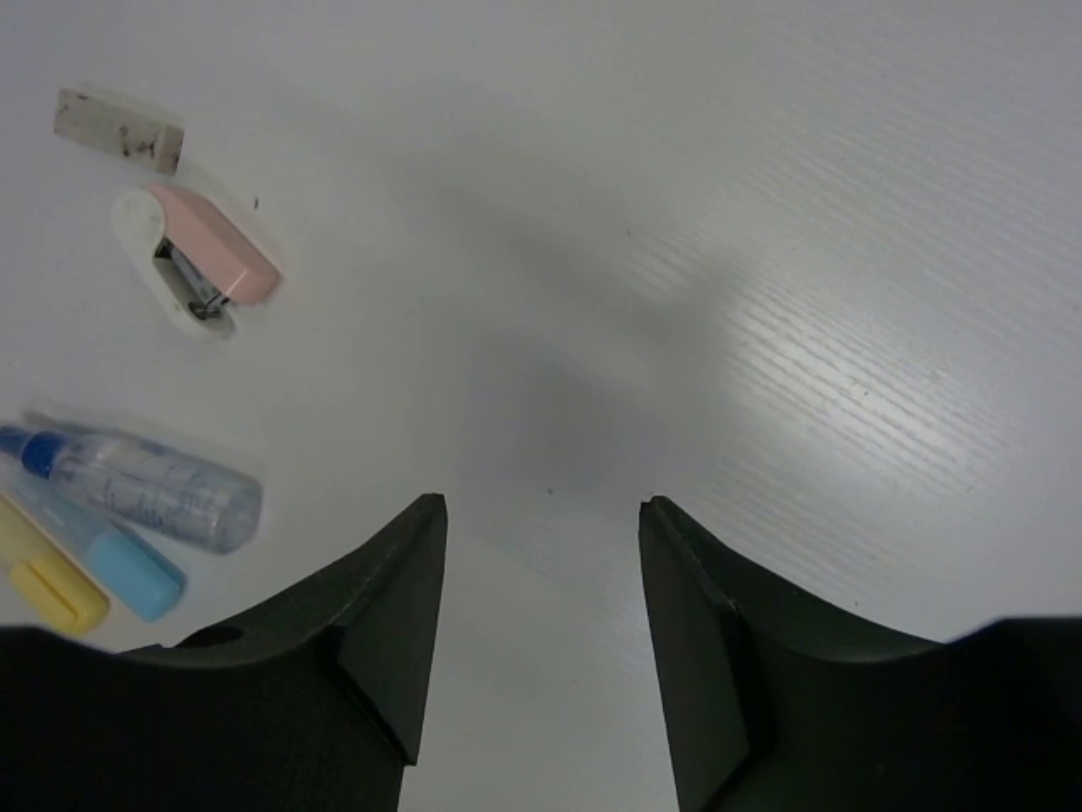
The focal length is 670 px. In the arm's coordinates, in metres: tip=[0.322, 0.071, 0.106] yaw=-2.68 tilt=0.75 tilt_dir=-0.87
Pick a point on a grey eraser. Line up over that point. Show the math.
Grey eraser: at (114, 127)
Where the gripper would land: (610, 429)
Error right in the picture: about -0.215 m
Error up in the picture: about 0.128 m
Picture right, in the arm's axes = (cos(yaw), sin(yaw)) = (cos(-2.68), sin(-2.68)) = (-0.895, -0.445)
Picture up, in the arm's axes = (-sin(yaw), cos(yaw)) = (0.445, -0.895)
Move = error right * picture right + error up * picture up = -0.215 * (-0.895, -0.445) + 0.128 * (0.445, -0.895) = (0.249, -0.019) m
Goal = tip + move = (0.322, 0.071) + (0.249, -0.019) = (0.571, 0.052) m
Distance to move = sqrt(0.249^2 + (-0.019)^2) = 0.250 m
Lined up before moving (within 0.02 m)? 0.250 >= 0.02, so no
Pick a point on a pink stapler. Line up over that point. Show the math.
Pink stapler: at (200, 266)
Where the gripper would land: (610, 429)
Error right in the picture: about -0.163 m
Error up in the picture: about 0.067 m
Picture right, in the arm's axes = (cos(yaw), sin(yaw)) = (cos(-2.68), sin(-2.68)) = (-0.895, -0.445)
Picture up, in the arm's axes = (-sin(yaw), cos(yaw)) = (0.445, -0.895)
Move = error right * picture right + error up * picture up = -0.163 * (-0.895, -0.445) + 0.067 * (0.445, -0.895) = (0.176, 0.013) m
Goal = tip + move = (0.322, 0.071) + (0.176, 0.013) = (0.498, 0.084) m
Distance to move = sqrt(0.176^2 + 0.013^2) = 0.176 m
Lined up before moving (within 0.02 m)? 0.176 >= 0.02, so no
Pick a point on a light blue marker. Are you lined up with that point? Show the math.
Light blue marker: at (125, 565)
Where the gripper would land: (610, 429)
Error right in the picture: about -0.228 m
Error up in the picture: about -0.068 m
Picture right, in the arm's axes = (cos(yaw), sin(yaw)) = (cos(-2.68), sin(-2.68)) = (-0.895, -0.445)
Picture up, in the arm's axes = (-sin(yaw), cos(yaw)) = (0.445, -0.895)
Move = error right * picture right + error up * picture up = -0.228 * (-0.895, -0.445) + (-0.068) * (0.445, -0.895) = (0.174, 0.162) m
Goal = tip + move = (0.322, 0.071) + (0.174, 0.162) = (0.496, 0.233) m
Distance to move = sqrt(0.174^2 + 0.162^2) = 0.238 m
Lined up (within 0.02 m)? 0.238 >= 0.02, so no
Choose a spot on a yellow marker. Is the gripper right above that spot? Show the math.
Yellow marker: at (46, 579)
Where the gripper would land: (610, 429)
Error right in the picture: about -0.278 m
Error up in the picture: about -0.080 m
Picture right, in the arm's axes = (cos(yaw), sin(yaw)) = (cos(-2.68), sin(-2.68)) = (-0.895, -0.445)
Picture up, in the arm's axes = (-sin(yaw), cos(yaw)) = (0.445, -0.895)
Move = error right * picture right + error up * picture up = -0.278 * (-0.895, -0.445) + (-0.080) * (0.445, -0.895) = (0.213, 0.195) m
Goal = tip + move = (0.322, 0.071) + (0.213, 0.195) = (0.535, 0.266) m
Distance to move = sqrt(0.213^2 + 0.195^2) = 0.289 m
Lined up (within 0.02 m)? 0.289 >= 0.02, so no
